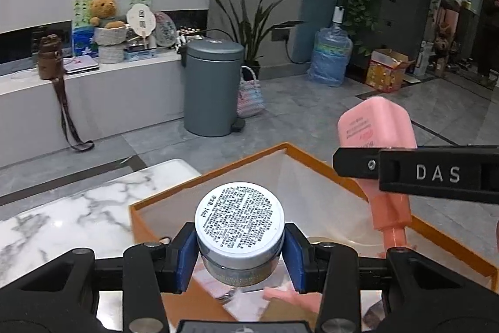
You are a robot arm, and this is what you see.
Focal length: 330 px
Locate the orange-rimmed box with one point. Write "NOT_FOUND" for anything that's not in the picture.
(x=172, y=196)

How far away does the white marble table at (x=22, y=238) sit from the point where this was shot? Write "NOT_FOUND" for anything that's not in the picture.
approx. 34.9 cm

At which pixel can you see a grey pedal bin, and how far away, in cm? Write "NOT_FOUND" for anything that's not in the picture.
(x=214, y=88), 134.4 cm

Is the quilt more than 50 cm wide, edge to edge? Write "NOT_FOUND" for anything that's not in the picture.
NOT_FOUND

